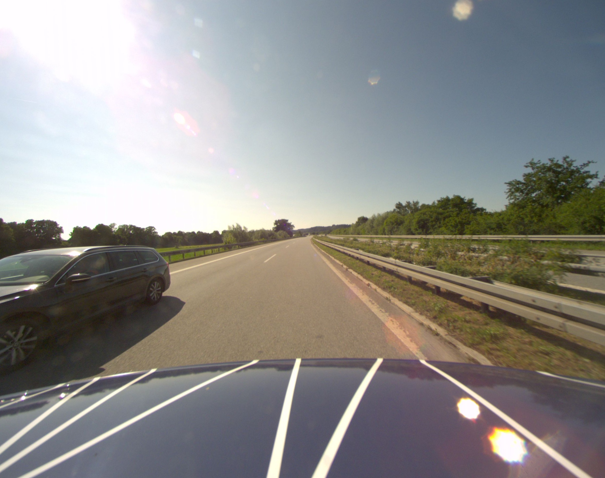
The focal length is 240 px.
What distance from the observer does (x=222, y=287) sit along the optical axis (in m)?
8.12

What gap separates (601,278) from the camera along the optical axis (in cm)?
355

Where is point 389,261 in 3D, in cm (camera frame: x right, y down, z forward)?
(290, 75, 808)

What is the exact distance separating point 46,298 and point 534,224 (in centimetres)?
2914

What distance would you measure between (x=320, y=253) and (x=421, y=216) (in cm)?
2469

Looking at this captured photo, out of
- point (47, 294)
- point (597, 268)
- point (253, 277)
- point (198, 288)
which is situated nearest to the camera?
point (47, 294)

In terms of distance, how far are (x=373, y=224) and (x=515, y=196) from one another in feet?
113

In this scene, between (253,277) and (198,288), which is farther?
(253,277)

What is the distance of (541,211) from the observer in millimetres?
21360

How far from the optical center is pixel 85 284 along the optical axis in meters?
3.75

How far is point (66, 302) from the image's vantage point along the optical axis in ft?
11.6

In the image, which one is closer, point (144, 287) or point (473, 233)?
point (144, 287)

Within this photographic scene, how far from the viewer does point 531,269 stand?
4125 mm

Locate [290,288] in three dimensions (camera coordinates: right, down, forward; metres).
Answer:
(-0.37, 1.56, 7.61)

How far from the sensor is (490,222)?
2407cm

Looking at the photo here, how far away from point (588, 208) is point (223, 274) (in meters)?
22.8

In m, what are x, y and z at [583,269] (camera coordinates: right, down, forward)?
(4.41, 0.47, 3.84)

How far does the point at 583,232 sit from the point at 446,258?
16.7m

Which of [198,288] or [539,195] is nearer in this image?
[198,288]

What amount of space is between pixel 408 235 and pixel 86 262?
145ft

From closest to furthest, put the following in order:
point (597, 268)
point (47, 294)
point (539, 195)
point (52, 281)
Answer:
point (47, 294) < point (597, 268) < point (52, 281) < point (539, 195)

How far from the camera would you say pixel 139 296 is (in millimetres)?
5066

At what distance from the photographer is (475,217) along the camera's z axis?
2907cm
